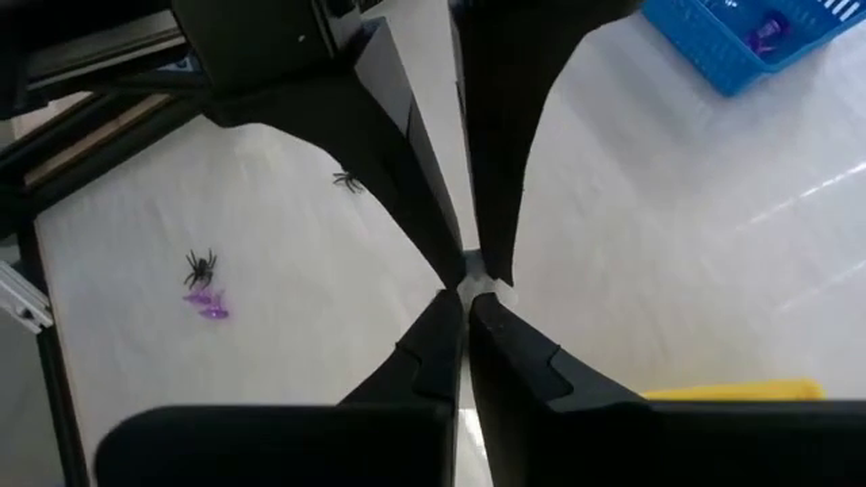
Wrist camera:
> From the hand camera, give the blue basket @ x=708, y=35's vertical offset from the gripper centerline.
Options: 8.2 cm down | 8.2 cm up
8.2 cm up
> How should I move, left or right, to get my gripper in line with the blue basket @ x=708, y=35?
Options: left | right
right
> How far are the gripper fingertips from the spider @ x=203, y=265?
Options: 49.4 cm | 76.1 cm | 32.1 cm | 117.2 cm
32.1 cm
> By how much should the gripper move forward to bring its tips level with the blue basket @ x=708, y=35?
Options: 21.4 cm | 13.4 cm | 34.1 cm | 8.4 cm
21.4 cm
